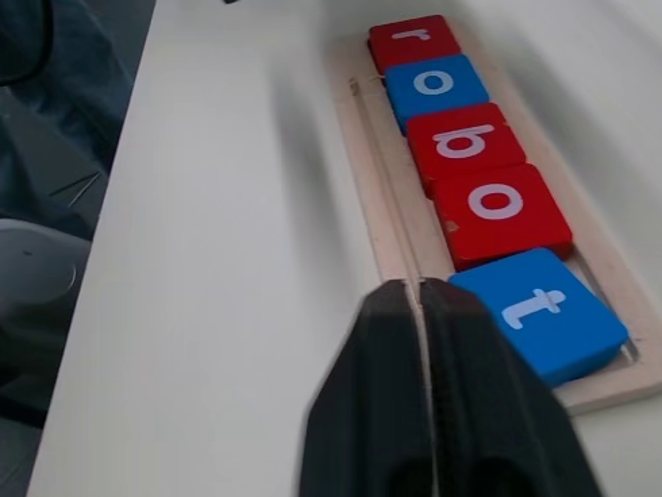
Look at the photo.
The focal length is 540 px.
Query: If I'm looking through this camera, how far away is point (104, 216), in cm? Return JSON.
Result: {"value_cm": 19.1}
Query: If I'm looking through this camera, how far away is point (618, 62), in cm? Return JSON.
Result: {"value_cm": 19.8}
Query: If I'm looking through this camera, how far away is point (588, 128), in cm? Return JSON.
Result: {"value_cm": 17.6}
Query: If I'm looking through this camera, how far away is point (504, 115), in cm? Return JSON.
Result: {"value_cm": 17.7}
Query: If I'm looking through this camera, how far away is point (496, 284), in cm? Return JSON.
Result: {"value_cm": 12.5}
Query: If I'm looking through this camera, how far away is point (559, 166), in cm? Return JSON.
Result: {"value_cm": 16.3}
